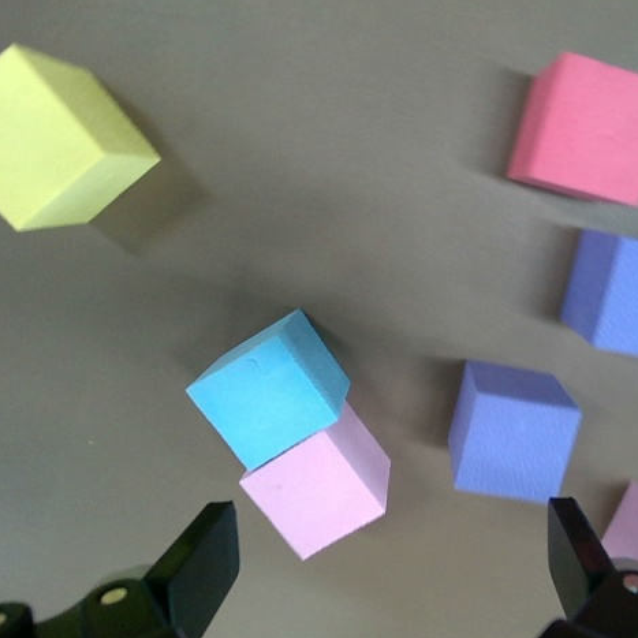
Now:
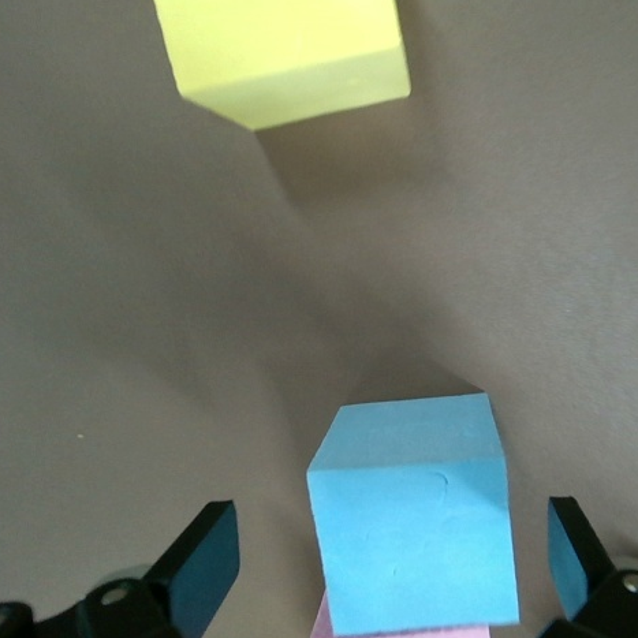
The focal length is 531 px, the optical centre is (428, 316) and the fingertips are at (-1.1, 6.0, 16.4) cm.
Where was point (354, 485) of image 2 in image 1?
[211, 384]
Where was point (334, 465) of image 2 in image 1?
[199, 380]
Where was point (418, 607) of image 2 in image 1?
[281, 435]
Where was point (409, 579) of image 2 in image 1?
[268, 422]
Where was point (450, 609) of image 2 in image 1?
[298, 429]
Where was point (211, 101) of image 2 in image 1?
[39, 224]
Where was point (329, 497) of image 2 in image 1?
[203, 397]
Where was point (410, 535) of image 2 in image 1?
[255, 398]
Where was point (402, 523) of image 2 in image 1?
[247, 394]
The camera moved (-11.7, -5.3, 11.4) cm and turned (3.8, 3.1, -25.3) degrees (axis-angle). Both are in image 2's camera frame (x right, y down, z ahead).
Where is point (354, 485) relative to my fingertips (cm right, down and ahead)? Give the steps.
In image 1: (211, 384)
Lens distortion: small
With the camera's turn undone = (211, 384) rotated by (-3.8, -3.1, 25.3) degrees = (160, 312)
Parallax in x = 160 − 354 = -194 px
Pixels from centre = 160 − 428 = -268 px
Depth = (focal length × move right − pixels from centre × move ahead) / parallax = (531 × (-11.7) − (-268) × 11.4) / (-194) = (-6212.7 − (-3055.2)) / (-194) = -3157.5 / (-194) = 16.3 cm
Right of the camera = (x − centre x) × depth / focal length = (354 − 428) × 16.3 / 531 = -2.3 cm
Down from the camera = (y − centre y) × depth / focal length = (485 − 316) × 16.3 / 531 = 5.2 cm
Offset = (right, down, depth) − fingertips = (-2.3, 5.2, 16.3) − (-1.1, 6.0, 16.4) = (-1.2, -0.8, -0.1) cm
Between the fingers? yes
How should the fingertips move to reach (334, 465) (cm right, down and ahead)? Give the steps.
In image 1: (199, 380)
Lens distortion: small
With the camera's turn undone = (199, 380) rotated by (-3.8, -3.1, 25.3) degrees = (151, 303)
Parallax in x = 151 − 334 = -183 px
Pixels from centre = 151 − 428 = -277 px
Depth = (focal length × move right − pixels from centre × move ahead) / parallax = (531 × (-11.7) − (-277) × 11.4) / (-183) = (-6212.7 − (-3157.8)) / (-183) = -3054.9 / (-183) = 16.7 cm
Right of the camera = (x − centre x) × depth / focal length = (334 − 428) × 16.7 / 531 = -3.0 cm
Down from the camera = (y − centre y) × depth / focal length = (465 − 316) × 16.7 / 531 = 4.7 cm
Offset = (right, down, depth) − fingertips = (-3.0, 4.7, 16.7) − (-1.1, 6.0, 16.4) = (-1.9, -1.3, 0.3) cm
Between the fingers? maybe
